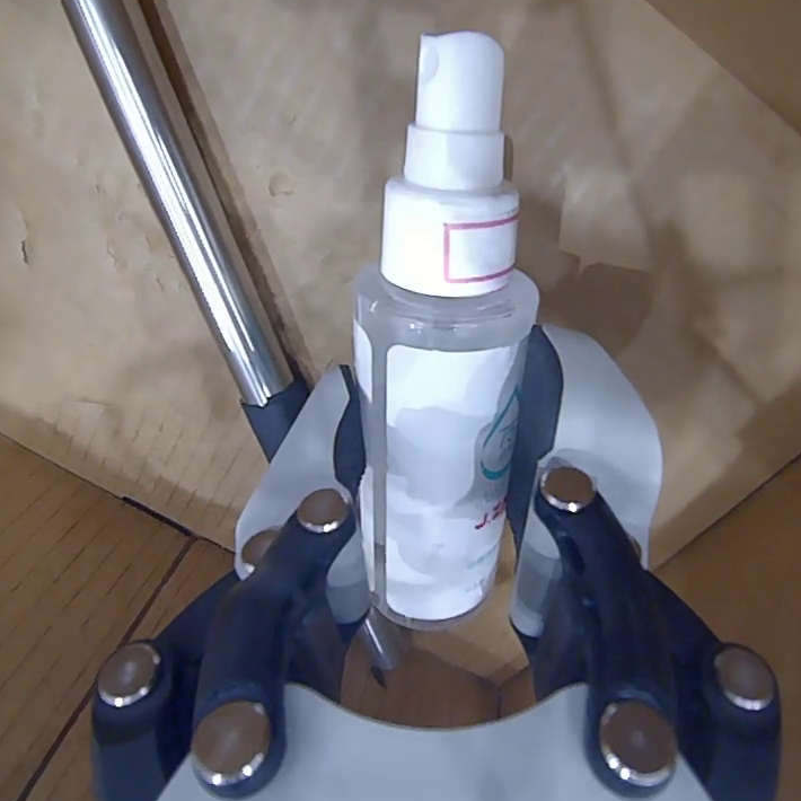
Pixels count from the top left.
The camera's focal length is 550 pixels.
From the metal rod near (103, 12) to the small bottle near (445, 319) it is 0.104 m.
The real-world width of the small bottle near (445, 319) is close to 0.033 m.
